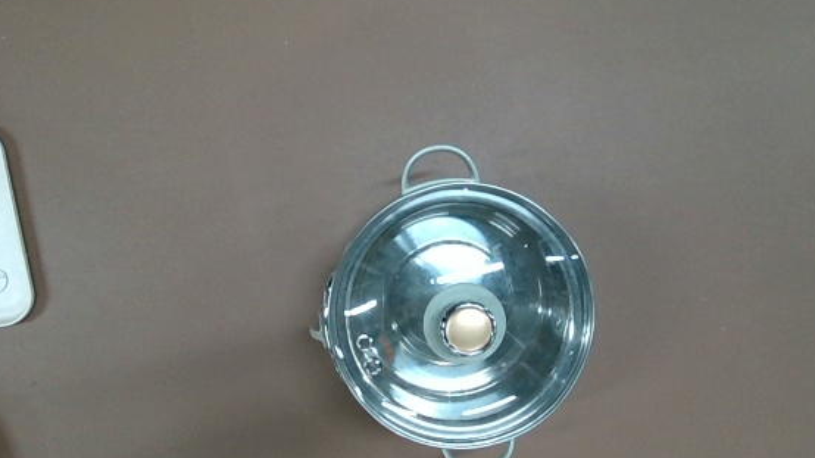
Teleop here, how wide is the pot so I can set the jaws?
24.0 cm.
